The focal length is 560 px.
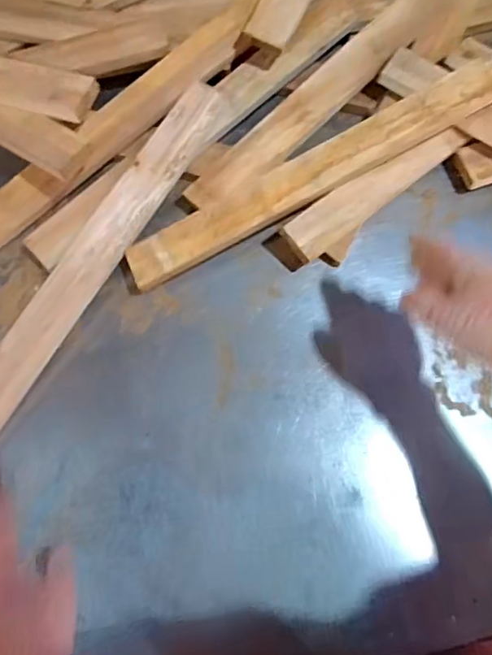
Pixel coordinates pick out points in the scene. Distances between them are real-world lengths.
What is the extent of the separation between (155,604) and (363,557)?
0.216 m

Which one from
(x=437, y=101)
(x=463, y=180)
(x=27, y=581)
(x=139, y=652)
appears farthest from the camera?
(x=463, y=180)

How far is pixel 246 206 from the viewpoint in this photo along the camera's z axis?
2.082 feet

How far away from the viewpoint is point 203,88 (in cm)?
66.4

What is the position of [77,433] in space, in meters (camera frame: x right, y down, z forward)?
(-0.184, 0.117, 0.623)

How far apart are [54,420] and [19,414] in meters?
0.037

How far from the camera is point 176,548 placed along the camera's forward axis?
0.589 meters

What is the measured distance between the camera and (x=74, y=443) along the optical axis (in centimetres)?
62.1

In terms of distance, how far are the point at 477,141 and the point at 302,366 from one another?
357 mm

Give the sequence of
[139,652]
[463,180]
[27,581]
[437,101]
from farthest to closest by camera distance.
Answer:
[463,180] → [437,101] → [139,652] → [27,581]

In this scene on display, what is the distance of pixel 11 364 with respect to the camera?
24.11 inches

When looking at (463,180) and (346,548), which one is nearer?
(346,548)

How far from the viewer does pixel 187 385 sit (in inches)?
24.91

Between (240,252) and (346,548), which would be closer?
(346,548)

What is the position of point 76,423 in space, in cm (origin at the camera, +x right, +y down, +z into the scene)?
(-18.6, 10.6, 62.4)

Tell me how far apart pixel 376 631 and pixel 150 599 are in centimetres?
22.9

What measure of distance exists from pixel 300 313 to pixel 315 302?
2.2 cm

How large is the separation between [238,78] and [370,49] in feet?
0.560

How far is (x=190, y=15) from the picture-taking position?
69.6 centimetres

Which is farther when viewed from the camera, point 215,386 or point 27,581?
point 215,386

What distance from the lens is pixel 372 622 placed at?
56.3 centimetres

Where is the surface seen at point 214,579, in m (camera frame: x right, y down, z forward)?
(-0.031, 0.257, 0.577)

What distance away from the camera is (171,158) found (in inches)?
25.19
